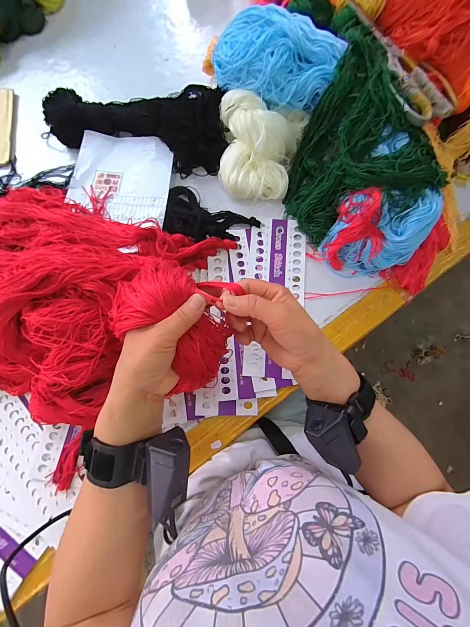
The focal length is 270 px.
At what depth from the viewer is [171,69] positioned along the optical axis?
1.569 feet

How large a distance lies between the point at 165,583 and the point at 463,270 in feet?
4.74

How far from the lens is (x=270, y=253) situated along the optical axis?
41.9cm

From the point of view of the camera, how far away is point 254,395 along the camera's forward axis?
1.233 feet

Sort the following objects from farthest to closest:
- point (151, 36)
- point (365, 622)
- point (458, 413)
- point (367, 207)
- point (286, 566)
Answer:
point (458, 413) → point (151, 36) → point (367, 207) → point (286, 566) → point (365, 622)

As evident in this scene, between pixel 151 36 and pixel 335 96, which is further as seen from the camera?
pixel 151 36

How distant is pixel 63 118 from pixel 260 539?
60.8 centimetres

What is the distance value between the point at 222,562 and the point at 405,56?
0.61 meters

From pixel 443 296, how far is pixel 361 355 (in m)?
0.42

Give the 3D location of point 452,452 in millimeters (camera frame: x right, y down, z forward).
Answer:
(825, 527, 1030)

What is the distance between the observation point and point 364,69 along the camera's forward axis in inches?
13.53

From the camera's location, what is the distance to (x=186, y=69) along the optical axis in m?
0.48

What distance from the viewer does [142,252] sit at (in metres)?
0.37

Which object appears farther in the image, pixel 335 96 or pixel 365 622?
pixel 335 96

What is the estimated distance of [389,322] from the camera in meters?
1.09

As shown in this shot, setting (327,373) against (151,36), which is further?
(151,36)

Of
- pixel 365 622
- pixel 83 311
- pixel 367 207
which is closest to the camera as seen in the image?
pixel 365 622

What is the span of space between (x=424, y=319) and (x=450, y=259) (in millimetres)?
829

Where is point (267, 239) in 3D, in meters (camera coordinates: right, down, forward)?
(0.051, -0.115, 0.420)

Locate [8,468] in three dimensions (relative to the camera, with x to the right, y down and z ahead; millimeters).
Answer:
(-299, 204, 357)

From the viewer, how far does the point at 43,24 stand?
49.8cm

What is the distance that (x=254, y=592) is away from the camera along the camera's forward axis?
6.51 inches

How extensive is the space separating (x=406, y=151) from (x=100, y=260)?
412mm
